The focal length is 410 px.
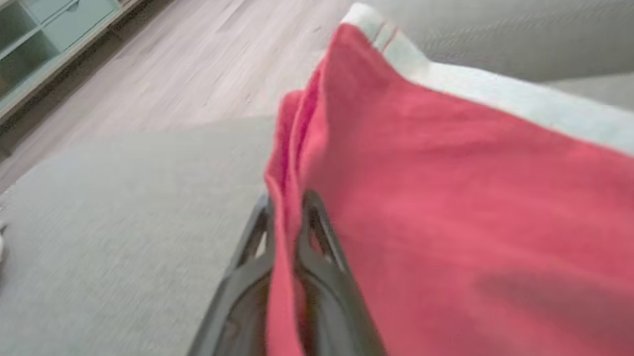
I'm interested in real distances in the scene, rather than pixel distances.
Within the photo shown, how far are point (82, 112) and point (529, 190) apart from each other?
193.1 centimetres

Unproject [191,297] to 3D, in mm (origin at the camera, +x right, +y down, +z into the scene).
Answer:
(-71, 68, 230)

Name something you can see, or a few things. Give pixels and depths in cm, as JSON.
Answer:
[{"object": "garment", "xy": [499, 239], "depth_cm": 15.3}]

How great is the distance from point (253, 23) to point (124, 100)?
609 millimetres

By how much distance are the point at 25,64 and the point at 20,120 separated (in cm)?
29.2

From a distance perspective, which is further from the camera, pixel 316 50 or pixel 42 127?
pixel 42 127

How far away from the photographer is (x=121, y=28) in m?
2.529

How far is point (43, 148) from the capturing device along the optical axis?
5.241 feet

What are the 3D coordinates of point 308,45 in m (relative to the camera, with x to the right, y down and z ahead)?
(-0.028, -0.422, 1.304)

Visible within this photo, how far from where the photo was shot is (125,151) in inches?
16.56

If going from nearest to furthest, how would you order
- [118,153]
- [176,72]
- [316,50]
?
[118,153]
[316,50]
[176,72]

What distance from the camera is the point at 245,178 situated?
298 millimetres

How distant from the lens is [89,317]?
251 mm

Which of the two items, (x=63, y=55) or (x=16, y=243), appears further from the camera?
(x=63, y=55)

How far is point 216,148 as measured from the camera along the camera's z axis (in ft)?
1.159

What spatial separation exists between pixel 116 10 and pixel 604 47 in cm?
231.9

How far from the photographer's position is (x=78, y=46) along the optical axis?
1.916 m

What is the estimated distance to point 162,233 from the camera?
28.5 centimetres
